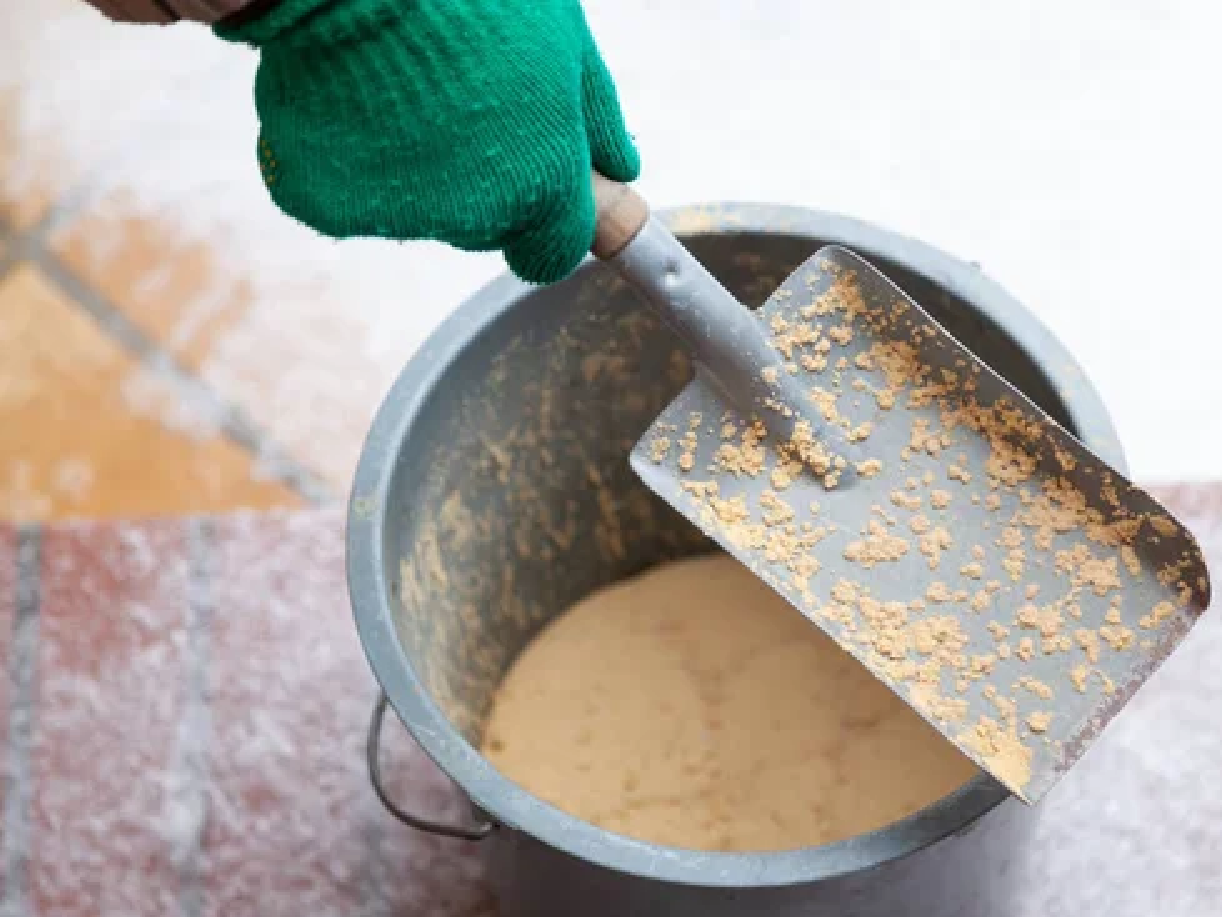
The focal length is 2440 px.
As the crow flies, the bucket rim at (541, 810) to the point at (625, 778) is 6 in.
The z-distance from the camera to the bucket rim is 34 in.
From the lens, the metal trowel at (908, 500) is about 37 in away.
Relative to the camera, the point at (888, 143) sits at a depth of 52 in.
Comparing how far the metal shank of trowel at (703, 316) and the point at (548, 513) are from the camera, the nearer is the metal shank of trowel at (703, 316).
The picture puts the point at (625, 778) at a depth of 40 in.
